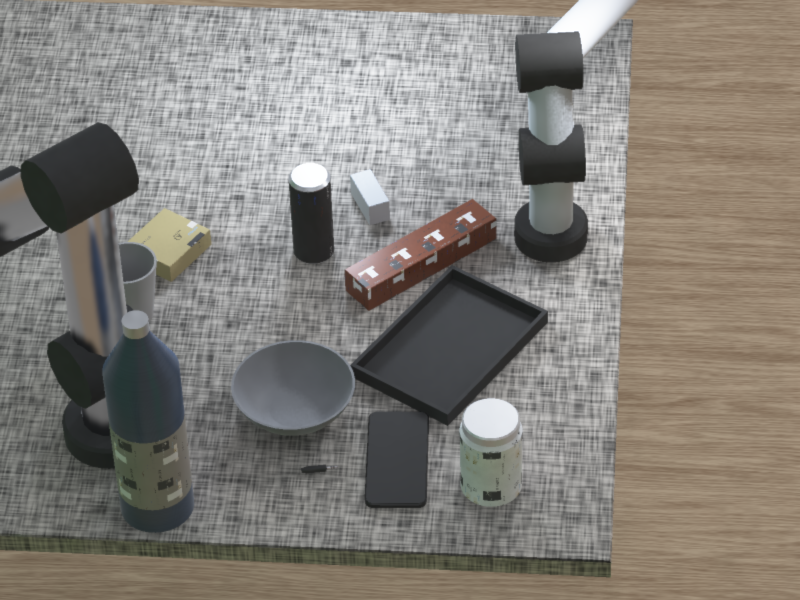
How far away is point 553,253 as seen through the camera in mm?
3871

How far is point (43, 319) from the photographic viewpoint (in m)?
3.836

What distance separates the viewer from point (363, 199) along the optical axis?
3937mm

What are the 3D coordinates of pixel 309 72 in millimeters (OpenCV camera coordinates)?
(-125, -314, 4171)

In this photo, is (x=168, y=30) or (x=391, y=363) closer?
(x=391, y=363)

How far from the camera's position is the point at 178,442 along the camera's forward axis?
3.494m

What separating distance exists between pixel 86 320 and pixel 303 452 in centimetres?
33.3

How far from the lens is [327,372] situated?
146.70 inches

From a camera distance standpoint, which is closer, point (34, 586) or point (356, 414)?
point (356, 414)

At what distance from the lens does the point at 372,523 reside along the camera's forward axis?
3.576 meters

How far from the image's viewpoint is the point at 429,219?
3952mm

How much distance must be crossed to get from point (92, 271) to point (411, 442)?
46.7 cm

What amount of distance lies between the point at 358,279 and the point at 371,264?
0.032m

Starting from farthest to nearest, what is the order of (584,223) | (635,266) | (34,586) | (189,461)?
(635,266) > (34,586) > (584,223) > (189,461)

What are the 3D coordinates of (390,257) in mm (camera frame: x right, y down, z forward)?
(-12, -54, 3846)

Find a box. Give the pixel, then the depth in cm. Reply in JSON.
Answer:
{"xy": [370, 197], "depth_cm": 393.5}

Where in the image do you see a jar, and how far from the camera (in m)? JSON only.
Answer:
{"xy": [491, 452], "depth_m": 3.517}

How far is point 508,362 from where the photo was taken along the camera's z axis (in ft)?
12.332

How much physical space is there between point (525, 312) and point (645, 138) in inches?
60.82
